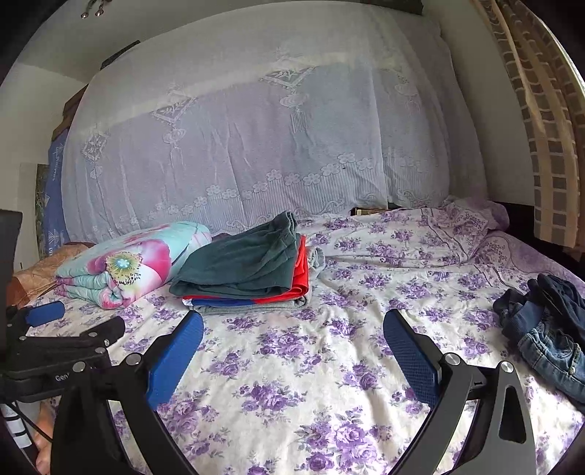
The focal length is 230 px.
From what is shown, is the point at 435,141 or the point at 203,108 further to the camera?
the point at 203,108

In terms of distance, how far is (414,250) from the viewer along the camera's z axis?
50.7 centimetres

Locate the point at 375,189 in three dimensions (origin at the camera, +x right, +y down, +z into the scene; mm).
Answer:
(238, -174, 613)

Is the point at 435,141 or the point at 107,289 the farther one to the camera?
the point at 435,141

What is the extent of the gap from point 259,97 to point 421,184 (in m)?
0.598

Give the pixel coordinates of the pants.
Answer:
(548, 329)

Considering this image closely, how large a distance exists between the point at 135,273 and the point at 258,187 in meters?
0.448

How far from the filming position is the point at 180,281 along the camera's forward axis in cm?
37.5

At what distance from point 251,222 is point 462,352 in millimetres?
672

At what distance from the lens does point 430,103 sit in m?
0.557

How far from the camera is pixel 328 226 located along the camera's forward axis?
0.609 m

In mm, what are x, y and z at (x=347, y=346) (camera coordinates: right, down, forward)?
(69, 126, 266)

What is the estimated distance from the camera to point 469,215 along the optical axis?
49.8cm

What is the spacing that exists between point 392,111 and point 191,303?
0.759 meters

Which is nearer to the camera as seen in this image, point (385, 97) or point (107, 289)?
point (107, 289)

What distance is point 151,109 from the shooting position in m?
0.625

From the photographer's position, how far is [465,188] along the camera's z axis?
594 mm

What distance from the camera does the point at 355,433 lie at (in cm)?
13.6
